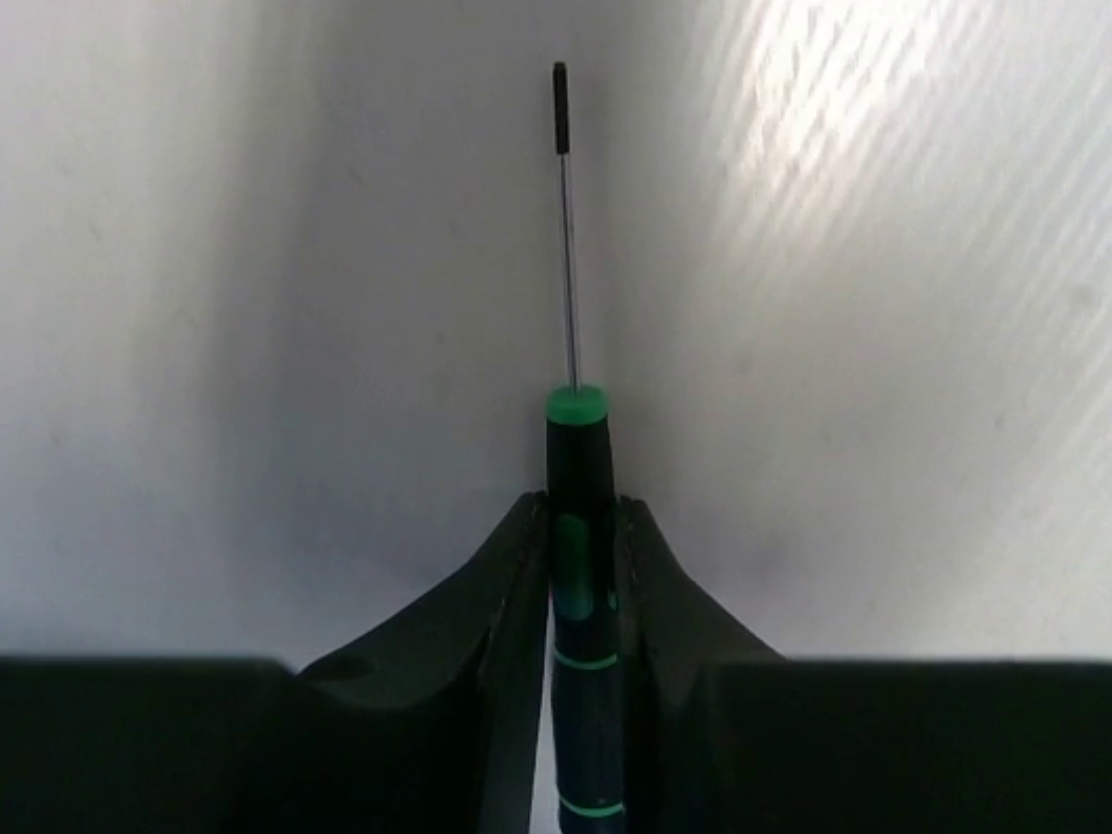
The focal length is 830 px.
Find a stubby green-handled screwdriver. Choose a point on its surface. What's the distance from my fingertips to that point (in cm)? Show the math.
Where the fingertips would meet: at (586, 516), depth ≈ 14.9 cm
Stubby green-handled screwdriver: at (585, 685), depth ≈ 14.4 cm
Ahead = object depth − fingertip depth = 14.4 − 14.9 = -0.5 cm
Right of the fingertips ≈ 0.0 cm
Down from the fingertips ≈ 2.9 cm
Straight-line distance = √(ahead² + right² + down²) = √((-0.5)² + 0.0² + 2.9²) = 2.9 cm
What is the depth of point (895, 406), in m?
0.14
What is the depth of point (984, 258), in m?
0.13
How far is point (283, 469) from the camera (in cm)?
14.7
